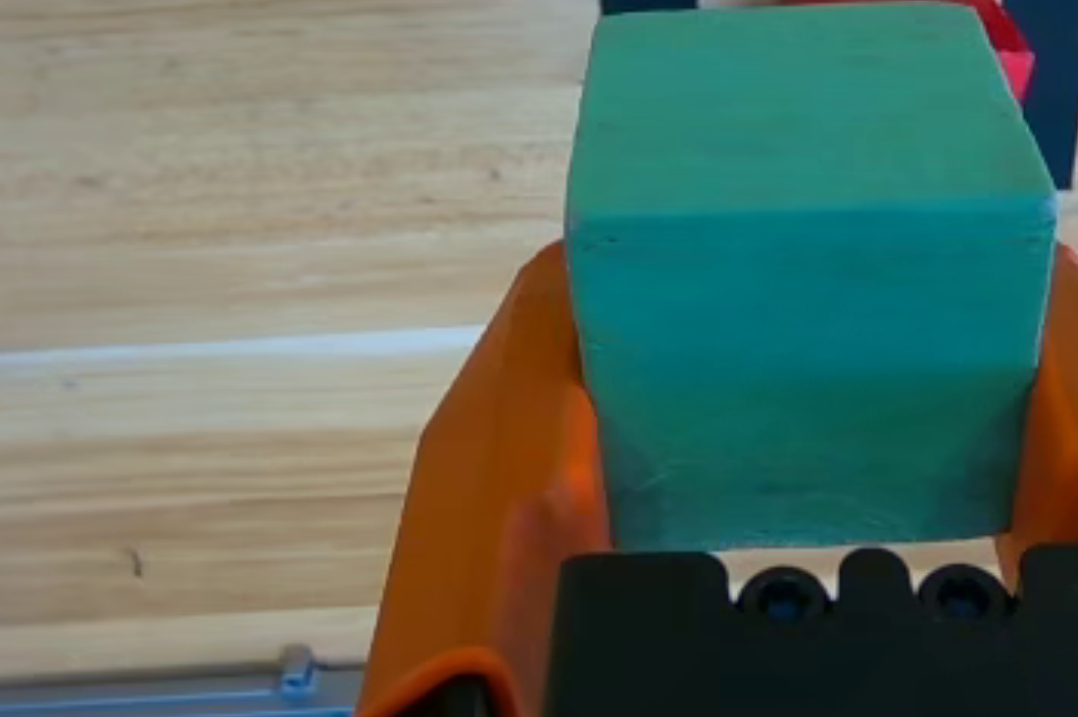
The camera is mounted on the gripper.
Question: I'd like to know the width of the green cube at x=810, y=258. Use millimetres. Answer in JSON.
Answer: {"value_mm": 41}

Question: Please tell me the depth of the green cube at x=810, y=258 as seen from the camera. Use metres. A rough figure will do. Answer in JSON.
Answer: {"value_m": 0.10}

